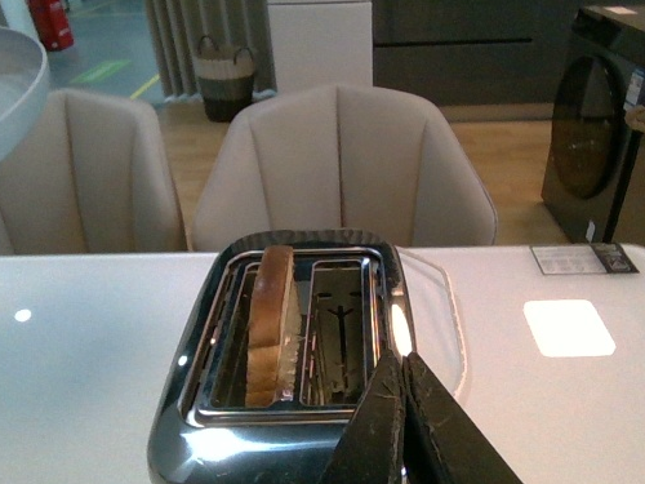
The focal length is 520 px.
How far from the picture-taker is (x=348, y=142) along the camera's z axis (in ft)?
3.024

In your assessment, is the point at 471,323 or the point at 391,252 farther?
the point at 471,323

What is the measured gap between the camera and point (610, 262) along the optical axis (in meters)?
0.700

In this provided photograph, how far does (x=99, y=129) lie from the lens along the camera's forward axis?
0.954 metres

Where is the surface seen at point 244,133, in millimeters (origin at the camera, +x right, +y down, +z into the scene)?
(-132, -184, 890)

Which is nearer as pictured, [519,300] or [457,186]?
[519,300]

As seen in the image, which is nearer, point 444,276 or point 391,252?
point 391,252

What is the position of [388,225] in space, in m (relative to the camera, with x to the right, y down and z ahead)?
(0.121, -0.030, 0.925)

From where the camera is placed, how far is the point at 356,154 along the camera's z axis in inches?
36.23

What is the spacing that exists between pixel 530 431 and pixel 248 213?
56.5cm

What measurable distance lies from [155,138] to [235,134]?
151mm

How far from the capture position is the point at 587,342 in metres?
0.578

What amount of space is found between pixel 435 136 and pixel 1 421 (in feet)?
2.358

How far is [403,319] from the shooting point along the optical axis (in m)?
0.345

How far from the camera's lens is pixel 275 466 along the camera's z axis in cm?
25.8

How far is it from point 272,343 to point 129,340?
1.282 ft

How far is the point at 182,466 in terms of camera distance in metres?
0.264

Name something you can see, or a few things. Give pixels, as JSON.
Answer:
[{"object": "wicker basket", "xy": [222, 78]}, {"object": "dark front-loading washer", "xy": [615, 120]}]
